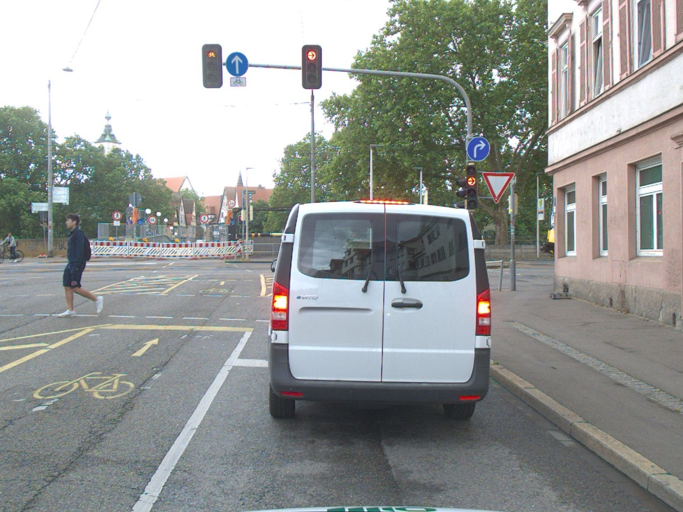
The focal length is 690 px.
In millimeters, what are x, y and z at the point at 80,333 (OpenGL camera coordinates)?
(-4149, -1174, -10985)

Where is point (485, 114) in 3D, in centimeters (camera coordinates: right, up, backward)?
(913, 862, -4375)

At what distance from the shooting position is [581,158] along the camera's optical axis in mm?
16853

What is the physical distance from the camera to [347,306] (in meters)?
5.43

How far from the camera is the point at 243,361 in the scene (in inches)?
350

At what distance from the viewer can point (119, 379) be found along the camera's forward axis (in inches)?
302

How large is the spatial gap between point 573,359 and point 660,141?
5493mm

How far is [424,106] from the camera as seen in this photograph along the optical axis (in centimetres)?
4175

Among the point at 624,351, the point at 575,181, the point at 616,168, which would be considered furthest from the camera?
the point at 575,181

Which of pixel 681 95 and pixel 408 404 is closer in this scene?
pixel 408 404

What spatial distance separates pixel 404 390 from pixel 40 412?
133 inches

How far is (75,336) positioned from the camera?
35.2 ft

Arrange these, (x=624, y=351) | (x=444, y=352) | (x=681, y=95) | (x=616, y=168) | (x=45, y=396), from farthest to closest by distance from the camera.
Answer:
1. (x=616, y=168)
2. (x=681, y=95)
3. (x=624, y=351)
4. (x=45, y=396)
5. (x=444, y=352)

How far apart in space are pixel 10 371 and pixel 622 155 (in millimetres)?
12073

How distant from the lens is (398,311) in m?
5.45

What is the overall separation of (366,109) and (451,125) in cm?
623

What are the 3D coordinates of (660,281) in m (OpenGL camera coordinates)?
(5.87, -0.45, -12.65)

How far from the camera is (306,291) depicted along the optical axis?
17.8ft

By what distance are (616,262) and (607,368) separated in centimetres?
684

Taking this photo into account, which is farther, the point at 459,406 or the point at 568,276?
the point at 568,276

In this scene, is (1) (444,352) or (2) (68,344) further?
(2) (68,344)

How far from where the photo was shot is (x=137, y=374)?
7969mm

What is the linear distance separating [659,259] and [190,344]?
28.5 feet
